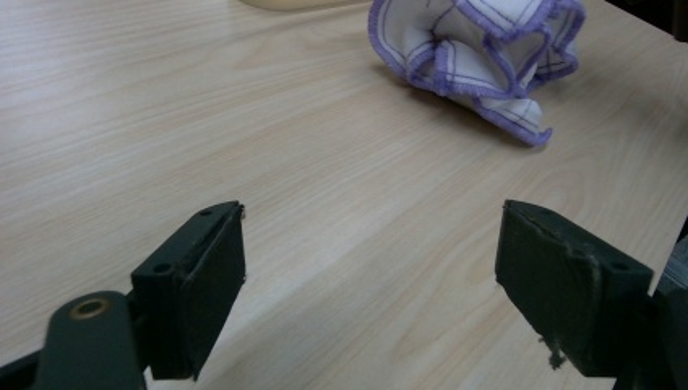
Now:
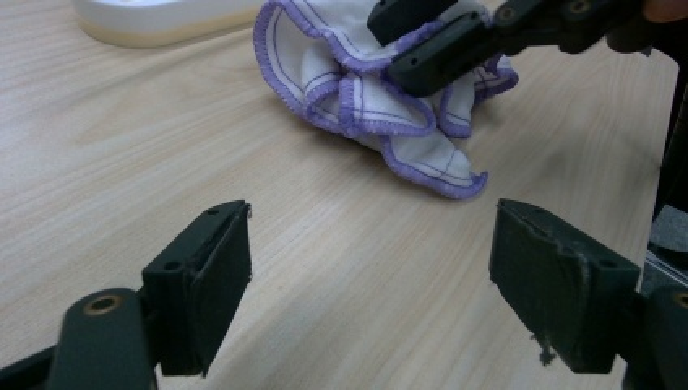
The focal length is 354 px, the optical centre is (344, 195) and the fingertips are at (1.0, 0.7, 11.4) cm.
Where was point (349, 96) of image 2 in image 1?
[444, 62]
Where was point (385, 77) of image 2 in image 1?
[487, 41]
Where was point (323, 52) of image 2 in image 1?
[422, 25]
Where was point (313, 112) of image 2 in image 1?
[415, 77]
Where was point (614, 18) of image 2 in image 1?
out of view
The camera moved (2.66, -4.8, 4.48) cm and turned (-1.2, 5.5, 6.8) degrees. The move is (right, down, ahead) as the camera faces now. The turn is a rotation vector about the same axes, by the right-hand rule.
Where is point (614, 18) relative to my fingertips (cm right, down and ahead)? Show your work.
Same point in image 1: out of view, so can't triangulate
Depth by eye ≈ 13.3 cm
Right of the camera ≈ 10.3 cm
Down from the camera ≈ -6.7 cm
From the fingertips = (right, down, depth) − fingertips = (10.3, -6.7, 13.3) − (1.0, 0.7, 11.4) = (9.3, -7.4, 1.9) cm
Between the fingers? no
